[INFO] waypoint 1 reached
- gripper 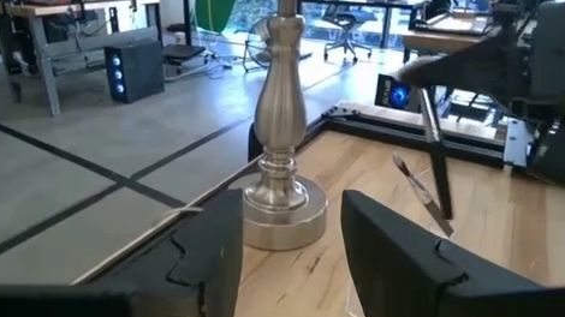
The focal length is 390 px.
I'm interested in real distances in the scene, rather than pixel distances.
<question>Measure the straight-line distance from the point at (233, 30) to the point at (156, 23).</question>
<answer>1.51 m</answer>
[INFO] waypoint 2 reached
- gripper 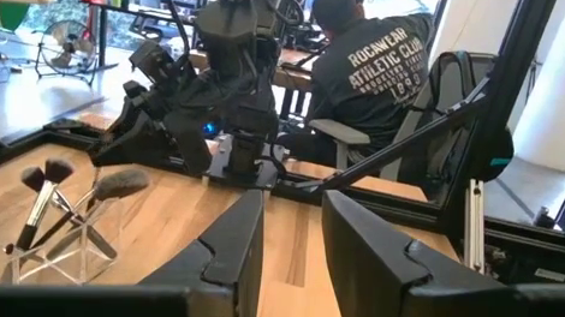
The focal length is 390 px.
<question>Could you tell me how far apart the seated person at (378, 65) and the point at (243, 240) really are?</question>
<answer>1.25 m</answer>
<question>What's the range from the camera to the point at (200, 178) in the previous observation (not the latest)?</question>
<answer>2.30 m</answer>
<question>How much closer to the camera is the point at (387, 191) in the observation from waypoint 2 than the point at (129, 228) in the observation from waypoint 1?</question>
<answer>1.06 m</answer>
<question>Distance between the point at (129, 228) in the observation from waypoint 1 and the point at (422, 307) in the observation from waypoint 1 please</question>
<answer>1.95 m</answer>
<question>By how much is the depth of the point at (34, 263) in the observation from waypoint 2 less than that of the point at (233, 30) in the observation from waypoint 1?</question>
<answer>4.91 m</answer>
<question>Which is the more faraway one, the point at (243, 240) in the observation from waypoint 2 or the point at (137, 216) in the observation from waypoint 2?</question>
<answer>the point at (137, 216) in the observation from waypoint 2</answer>
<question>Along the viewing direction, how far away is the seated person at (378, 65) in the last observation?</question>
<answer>1.24 m</answer>
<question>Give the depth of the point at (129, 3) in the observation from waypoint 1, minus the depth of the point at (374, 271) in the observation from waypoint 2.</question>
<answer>3.40 m</answer>
